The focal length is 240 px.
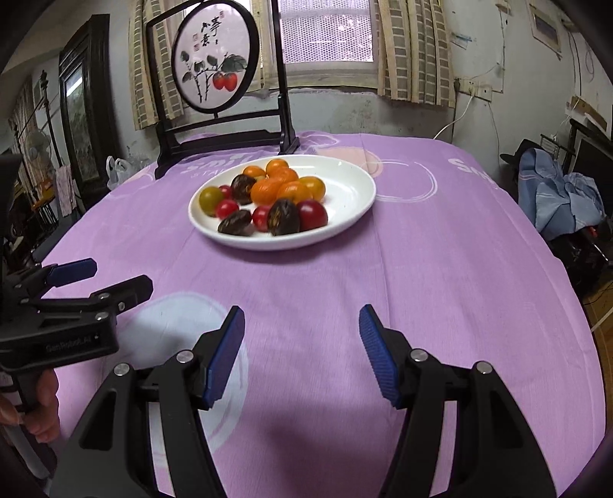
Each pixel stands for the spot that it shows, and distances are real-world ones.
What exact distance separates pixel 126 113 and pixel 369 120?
4.997ft

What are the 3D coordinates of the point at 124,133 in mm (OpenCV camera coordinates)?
(-1247, -815, 1137)

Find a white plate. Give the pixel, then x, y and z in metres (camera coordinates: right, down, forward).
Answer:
(353,191), at (0.072, -0.086, 0.329)

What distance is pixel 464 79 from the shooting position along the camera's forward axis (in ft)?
2.225

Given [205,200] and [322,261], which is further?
[205,200]

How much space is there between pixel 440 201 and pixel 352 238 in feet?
0.525

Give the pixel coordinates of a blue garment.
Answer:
(563, 199)

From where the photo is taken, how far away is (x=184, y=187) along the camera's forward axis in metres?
0.408

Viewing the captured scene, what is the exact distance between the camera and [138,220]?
341 mm

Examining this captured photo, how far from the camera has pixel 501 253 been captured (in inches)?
8.44

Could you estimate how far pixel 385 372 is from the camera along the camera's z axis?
3.01 inches

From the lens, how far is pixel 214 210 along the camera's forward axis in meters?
0.299

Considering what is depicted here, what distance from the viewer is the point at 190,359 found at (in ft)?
0.235

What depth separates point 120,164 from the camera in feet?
3.005

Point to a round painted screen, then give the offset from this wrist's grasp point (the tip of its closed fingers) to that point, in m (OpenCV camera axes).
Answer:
(215, 64), offset (-0.195, -0.446, 0.243)

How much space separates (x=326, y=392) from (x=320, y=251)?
147 mm

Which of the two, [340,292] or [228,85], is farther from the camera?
[228,85]

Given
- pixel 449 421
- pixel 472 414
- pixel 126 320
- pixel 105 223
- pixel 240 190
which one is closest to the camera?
pixel 472 414

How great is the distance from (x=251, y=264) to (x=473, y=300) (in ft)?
0.744

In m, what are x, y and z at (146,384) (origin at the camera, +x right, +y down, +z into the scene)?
(-0.056, 0.048, 0.061)
